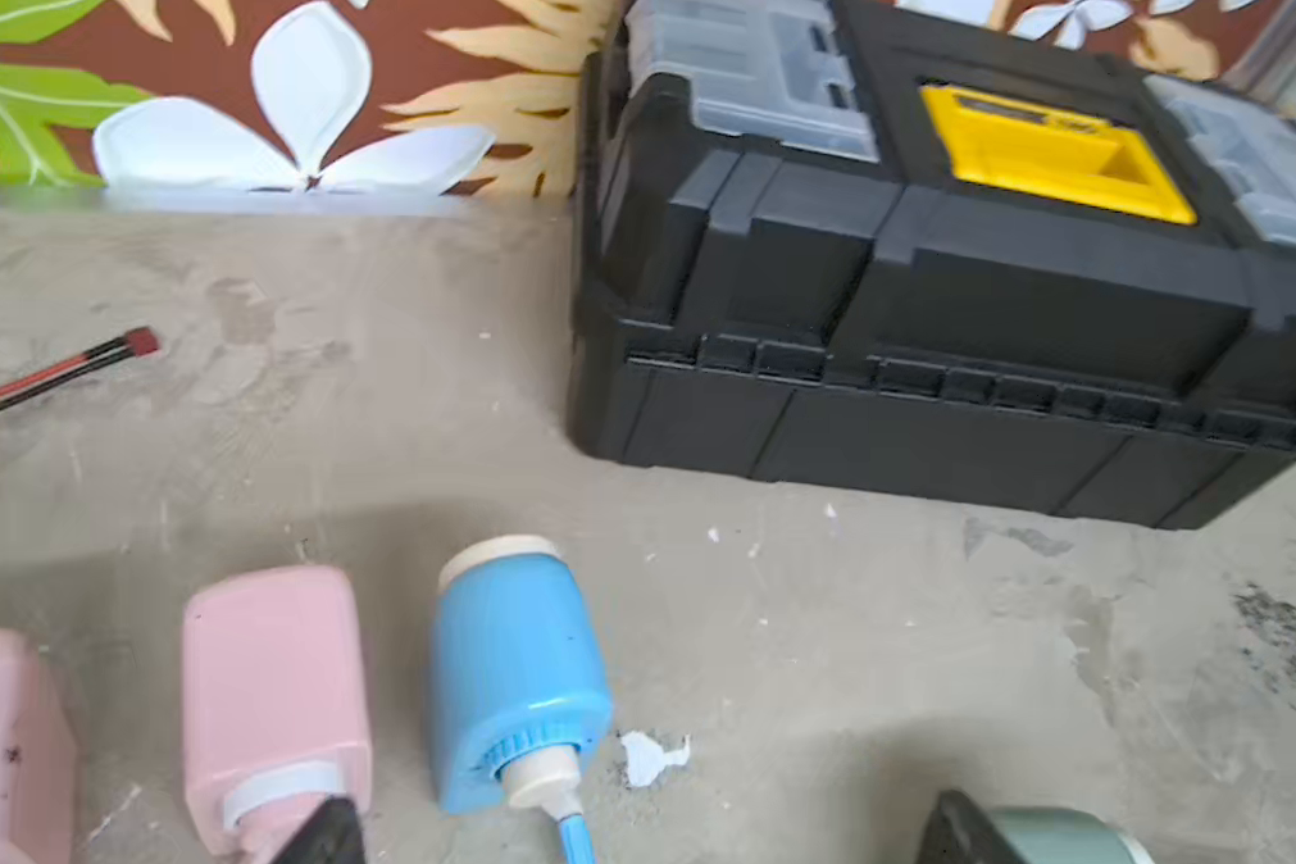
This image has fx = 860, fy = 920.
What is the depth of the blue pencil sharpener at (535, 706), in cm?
29.3
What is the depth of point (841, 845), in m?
0.358
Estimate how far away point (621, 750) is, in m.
0.362
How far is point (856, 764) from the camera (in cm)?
38.2
